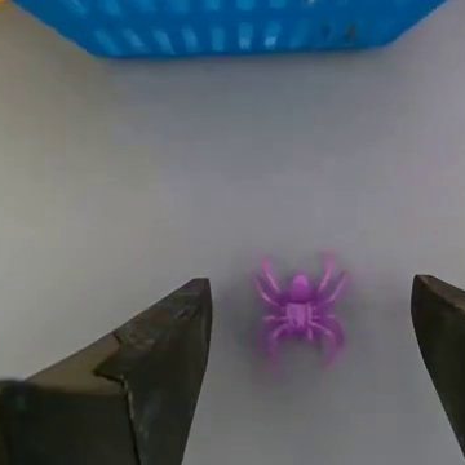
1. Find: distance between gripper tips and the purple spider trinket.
Roughly 0.5 cm.
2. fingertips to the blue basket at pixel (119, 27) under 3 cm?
No.
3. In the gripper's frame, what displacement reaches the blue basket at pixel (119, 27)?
4.6 cm left, 6.7 cm up and 1.4 cm forward.
